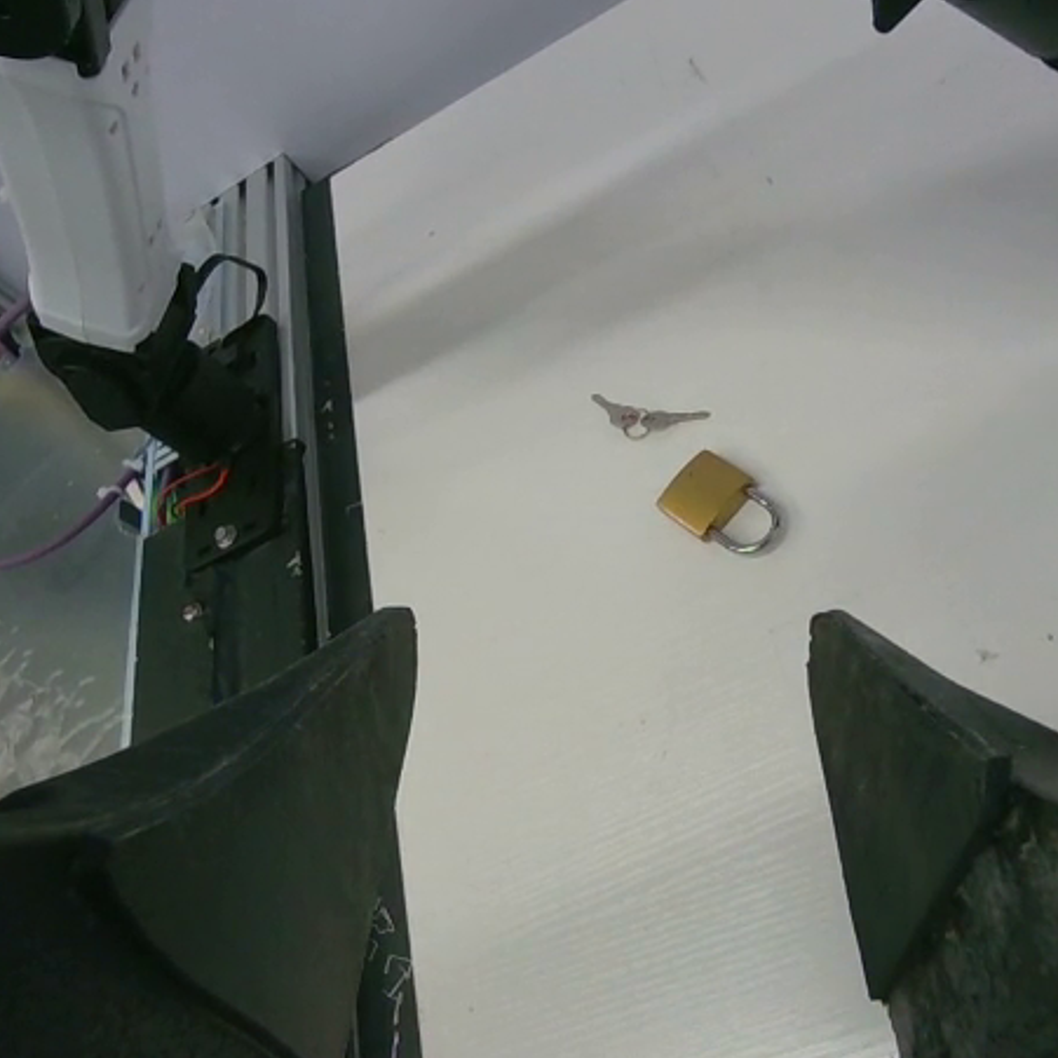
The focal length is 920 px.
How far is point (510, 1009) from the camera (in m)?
0.360
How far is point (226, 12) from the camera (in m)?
0.689
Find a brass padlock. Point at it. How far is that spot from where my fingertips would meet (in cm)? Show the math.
Where the fingertips would meet: at (611, 632), depth ≈ 14.9 cm
Brass padlock: at (709, 493), depth ≈ 42.3 cm
Ahead = object depth − fingertip depth = 42.3 − 14.9 = 27.4 cm
Right of the fingertips ≈ 4.4 cm
Down from the fingertips ≈ -2.9 cm
Distance = √(ahead² + right² + down²) = √(27.4² + 4.4² + (-2.9)²) = 27.9 cm
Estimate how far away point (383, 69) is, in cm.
75.0
